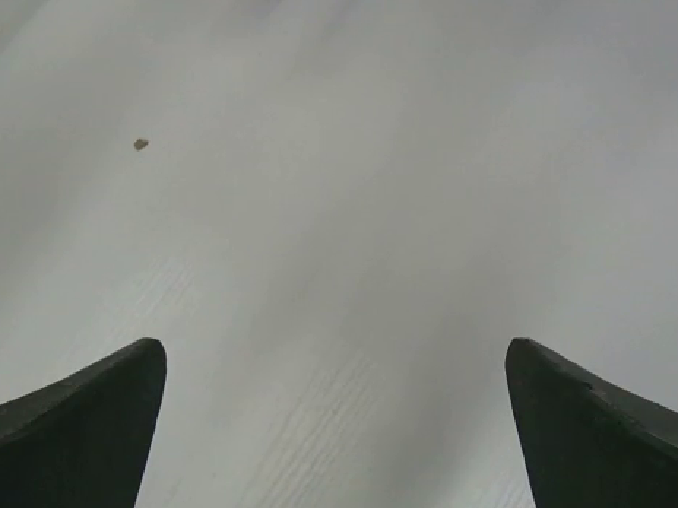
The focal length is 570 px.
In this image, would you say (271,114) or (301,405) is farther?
(271,114)

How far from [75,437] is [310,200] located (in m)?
0.30

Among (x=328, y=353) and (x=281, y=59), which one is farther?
(x=281, y=59)

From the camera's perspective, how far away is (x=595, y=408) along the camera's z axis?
3.82 inches

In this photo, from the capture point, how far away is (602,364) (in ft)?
1.07

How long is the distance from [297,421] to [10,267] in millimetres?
236

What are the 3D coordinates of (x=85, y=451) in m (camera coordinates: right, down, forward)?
(-0.045, 0.035, 0.101)

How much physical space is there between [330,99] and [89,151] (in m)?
0.18

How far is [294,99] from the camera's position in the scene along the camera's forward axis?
16.23 inches

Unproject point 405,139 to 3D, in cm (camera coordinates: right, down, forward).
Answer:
(4.5, -7.7, 39.0)

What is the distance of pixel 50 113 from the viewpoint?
443 mm

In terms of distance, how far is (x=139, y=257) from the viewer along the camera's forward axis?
0.39 meters

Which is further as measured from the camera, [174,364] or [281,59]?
[281,59]

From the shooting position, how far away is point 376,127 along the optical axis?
0.40 m

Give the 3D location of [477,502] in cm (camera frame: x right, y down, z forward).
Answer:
(7.8, 14.0, 31.5)

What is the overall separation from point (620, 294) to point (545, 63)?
165mm

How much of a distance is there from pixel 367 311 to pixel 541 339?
106 millimetres

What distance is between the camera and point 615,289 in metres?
0.34

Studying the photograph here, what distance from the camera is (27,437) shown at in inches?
3.28

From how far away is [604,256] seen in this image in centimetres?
34.5

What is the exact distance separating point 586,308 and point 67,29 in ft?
1.45
